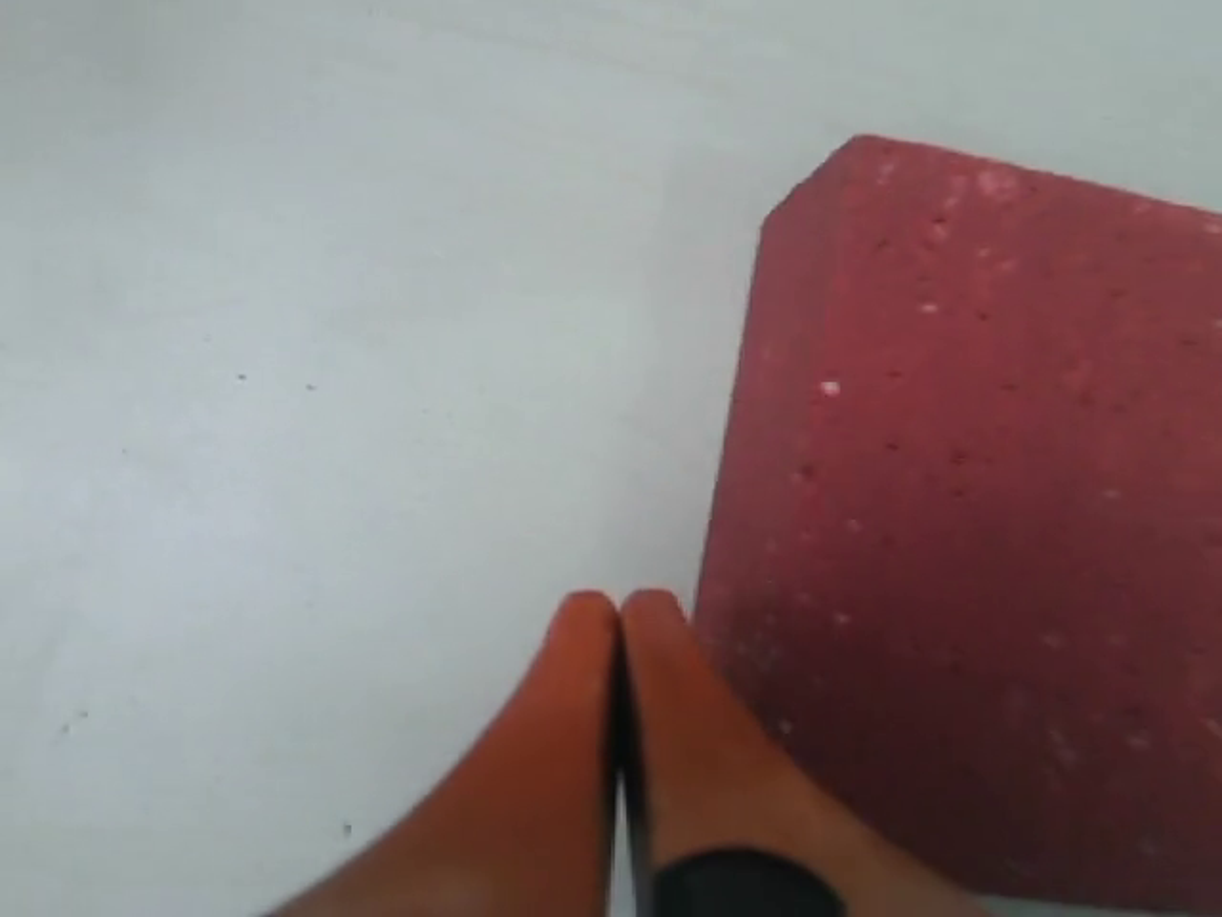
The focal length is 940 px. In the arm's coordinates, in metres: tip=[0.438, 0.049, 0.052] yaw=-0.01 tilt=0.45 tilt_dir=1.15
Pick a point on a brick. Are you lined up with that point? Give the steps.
Brick: at (961, 600)
Where the gripper would land: (550, 593)
Gap right in the image ≈ 0.061 m
Gap up in the image ≈ 0.004 m
Image right, in the arm's axes = (cos(yaw), sin(yaw)) = (cos(-0.01), sin(-0.01)) = (1.000, -0.010)
Image up, in the arm's axes = (-sin(yaw), cos(yaw)) = (0.010, 1.000)
Move = gap right × image right + gap up × image up = 0.061 × (1.000, -0.010) + 0.004 × (0.010, 1.000) = (0.061, 0.003) m
Goal = tip + move = (0.438, 0.049) + (0.061, 0.003) = (0.499, 0.052) m
Length of the move = √(0.061² + 0.003²) = 0.061 m
Lined up (within 0.02 m)? 0.061 ≥ 0.02, so no
